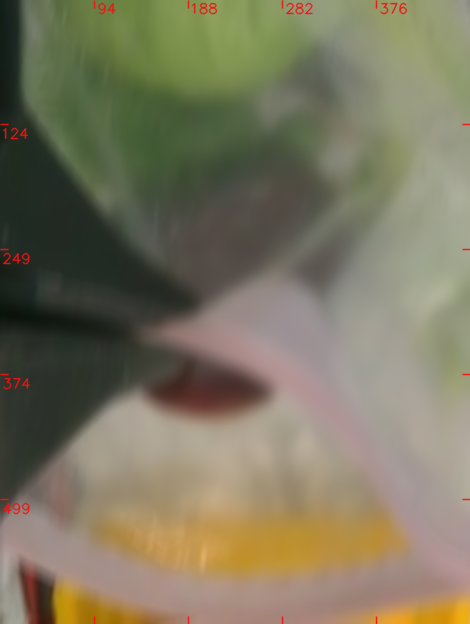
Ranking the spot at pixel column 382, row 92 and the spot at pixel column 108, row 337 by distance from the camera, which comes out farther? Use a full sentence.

Seen from the camera, of the spot at pixel column 382, row 92 and the spot at pixel column 108, row 337 the further one is the spot at pixel column 382, row 92.

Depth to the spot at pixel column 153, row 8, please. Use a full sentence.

The distance between the lens and the spot at pixel column 153, row 8 is 9.0 inches.

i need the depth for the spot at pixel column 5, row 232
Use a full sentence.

Seen from the camera, the spot at pixel column 5, row 232 lies at a depth of 3.0 inches.

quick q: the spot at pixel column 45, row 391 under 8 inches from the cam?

Yes

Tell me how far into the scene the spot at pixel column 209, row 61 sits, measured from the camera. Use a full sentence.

The depth of the spot at pixel column 209, row 61 is 9.2 inches.

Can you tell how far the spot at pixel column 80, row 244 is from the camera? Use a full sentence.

By my estimate, the spot at pixel column 80, row 244 is 3.8 inches from the camera.

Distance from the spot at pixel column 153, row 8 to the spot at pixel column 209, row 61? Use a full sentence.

A straight line from the spot at pixel column 209, row 61 to the spot at pixel column 153, row 8 would be 0.7 inches long.

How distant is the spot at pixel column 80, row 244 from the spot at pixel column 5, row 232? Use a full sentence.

The vector from the spot at pixel column 5, row 232 to the spot at pixel column 80, row 244 has a length of 0.8 inches.

